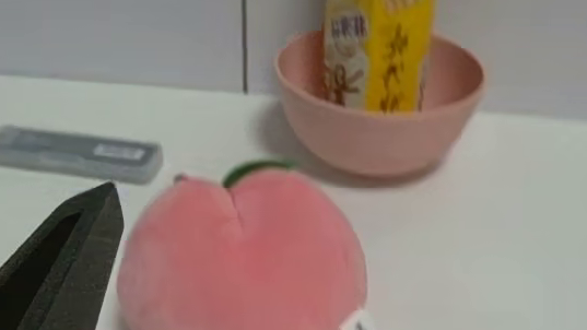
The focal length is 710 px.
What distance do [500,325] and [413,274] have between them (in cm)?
6.2

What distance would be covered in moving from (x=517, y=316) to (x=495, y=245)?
6.7cm

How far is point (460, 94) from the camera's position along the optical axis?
53.2 cm

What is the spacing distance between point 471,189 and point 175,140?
9.03 inches

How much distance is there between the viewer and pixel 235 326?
0.315m

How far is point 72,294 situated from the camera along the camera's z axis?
9.9 cm

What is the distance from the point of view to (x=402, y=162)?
484 millimetres

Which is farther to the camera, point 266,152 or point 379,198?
point 266,152

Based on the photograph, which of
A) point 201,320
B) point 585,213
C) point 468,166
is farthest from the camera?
point 468,166

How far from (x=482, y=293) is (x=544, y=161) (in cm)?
17.6

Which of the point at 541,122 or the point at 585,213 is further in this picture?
the point at 541,122

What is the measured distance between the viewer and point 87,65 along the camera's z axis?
2.082 feet

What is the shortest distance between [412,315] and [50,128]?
1.083 feet

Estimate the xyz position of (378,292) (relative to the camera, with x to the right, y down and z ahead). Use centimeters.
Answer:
(5.1, 7.7, 41.8)

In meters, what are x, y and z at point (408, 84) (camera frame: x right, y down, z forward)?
(0.078, -0.053, 0.484)

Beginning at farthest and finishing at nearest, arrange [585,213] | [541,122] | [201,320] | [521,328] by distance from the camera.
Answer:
[541,122], [585,213], [521,328], [201,320]

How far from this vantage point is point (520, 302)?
41.3cm

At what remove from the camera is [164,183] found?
50.9 centimetres

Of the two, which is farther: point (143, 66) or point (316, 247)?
point (143, 66)

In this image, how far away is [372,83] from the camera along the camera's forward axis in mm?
470

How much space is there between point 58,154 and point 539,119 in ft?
1.283

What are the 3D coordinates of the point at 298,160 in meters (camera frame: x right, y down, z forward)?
(0.005, -0.003, 0.540)

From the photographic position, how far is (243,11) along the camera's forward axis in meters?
0.588
